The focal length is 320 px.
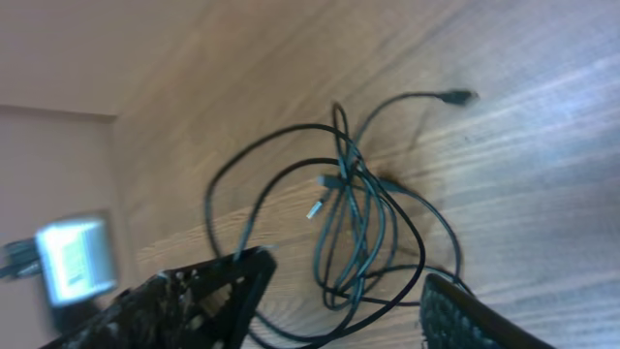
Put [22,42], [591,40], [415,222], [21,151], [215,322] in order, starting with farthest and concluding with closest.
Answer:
[21,151] → [22,42] → [415,222] → [591,40] → [215,322]

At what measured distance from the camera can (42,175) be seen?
77.6 cm

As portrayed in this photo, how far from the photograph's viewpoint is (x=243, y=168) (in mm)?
541

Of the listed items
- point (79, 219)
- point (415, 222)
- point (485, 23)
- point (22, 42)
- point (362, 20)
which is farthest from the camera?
point (22, 42)

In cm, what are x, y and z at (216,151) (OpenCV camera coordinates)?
(-16.9, -3.9, 58.8)

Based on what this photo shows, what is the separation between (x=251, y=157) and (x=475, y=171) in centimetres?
33.8

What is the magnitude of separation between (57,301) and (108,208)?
2.730 feet

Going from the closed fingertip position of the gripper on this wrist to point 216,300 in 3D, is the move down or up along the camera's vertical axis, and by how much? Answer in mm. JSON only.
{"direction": "down", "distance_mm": 45}

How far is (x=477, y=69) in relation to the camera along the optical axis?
1.006 ft

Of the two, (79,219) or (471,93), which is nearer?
(79,219)

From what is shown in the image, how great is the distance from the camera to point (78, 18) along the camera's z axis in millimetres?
533

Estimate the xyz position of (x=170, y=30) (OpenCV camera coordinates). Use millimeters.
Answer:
(-271, -281, 617)

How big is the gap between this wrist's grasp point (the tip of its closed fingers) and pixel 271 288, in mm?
450

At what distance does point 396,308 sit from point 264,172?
274 mm

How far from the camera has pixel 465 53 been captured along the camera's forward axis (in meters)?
0.313

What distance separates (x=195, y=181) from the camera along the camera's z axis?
0.641 metres

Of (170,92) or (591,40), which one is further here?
(170,92)

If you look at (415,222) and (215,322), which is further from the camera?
(415,222)

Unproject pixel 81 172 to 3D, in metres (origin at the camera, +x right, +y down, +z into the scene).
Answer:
(-0.608, -0.002, 0.841)

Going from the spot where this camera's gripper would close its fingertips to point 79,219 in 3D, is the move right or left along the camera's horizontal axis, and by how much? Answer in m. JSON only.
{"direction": "left", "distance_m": 0.115}

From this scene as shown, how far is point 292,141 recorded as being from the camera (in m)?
0.466

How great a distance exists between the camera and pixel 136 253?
0.855 metres

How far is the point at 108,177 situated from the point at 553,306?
998mm

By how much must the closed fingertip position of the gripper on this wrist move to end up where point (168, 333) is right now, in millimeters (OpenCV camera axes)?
(-35, 6, -15)

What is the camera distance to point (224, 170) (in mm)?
576

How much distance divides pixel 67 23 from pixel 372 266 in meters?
0.638

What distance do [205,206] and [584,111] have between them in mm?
576
